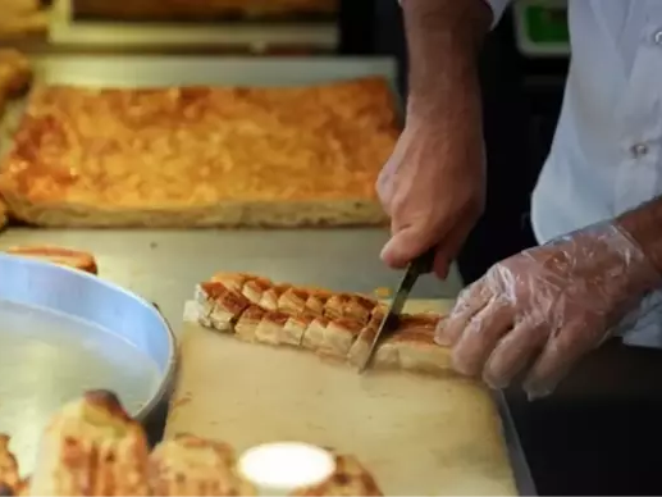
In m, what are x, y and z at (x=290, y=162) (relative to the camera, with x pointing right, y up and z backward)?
(-0.06, 0.12, -1.75)

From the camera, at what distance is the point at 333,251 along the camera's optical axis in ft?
5.12

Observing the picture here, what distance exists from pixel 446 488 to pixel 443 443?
64mm

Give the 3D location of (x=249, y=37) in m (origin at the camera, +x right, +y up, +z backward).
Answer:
(-0.14, 0.35, -2.13)

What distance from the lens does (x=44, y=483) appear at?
0.93 m

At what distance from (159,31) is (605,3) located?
3.11 feet

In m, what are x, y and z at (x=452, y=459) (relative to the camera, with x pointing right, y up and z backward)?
(0.10, -0.18, -1.08)

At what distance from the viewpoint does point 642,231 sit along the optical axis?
1.13 m

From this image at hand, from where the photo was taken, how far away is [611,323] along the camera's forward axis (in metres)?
1.12

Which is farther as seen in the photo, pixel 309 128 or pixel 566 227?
pixel 309 128

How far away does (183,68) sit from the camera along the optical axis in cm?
205

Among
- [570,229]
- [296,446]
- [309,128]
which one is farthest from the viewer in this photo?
[309,128]

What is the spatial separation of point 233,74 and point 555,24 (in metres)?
0.62

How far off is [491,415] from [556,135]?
1.93 ft

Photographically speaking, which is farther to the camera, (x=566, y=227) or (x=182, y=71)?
(x=182, y=71)

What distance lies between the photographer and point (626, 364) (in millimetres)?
1410

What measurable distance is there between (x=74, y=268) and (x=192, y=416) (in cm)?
29

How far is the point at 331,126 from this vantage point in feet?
6.13

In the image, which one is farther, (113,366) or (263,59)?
(263,59)

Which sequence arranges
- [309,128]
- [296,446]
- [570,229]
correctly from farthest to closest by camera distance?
1. [309,128]
2. [570,229]
3. [296,446]

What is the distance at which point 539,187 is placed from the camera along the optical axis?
1.66 meters

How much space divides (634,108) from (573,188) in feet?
0.71

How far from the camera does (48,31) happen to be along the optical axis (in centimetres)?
212
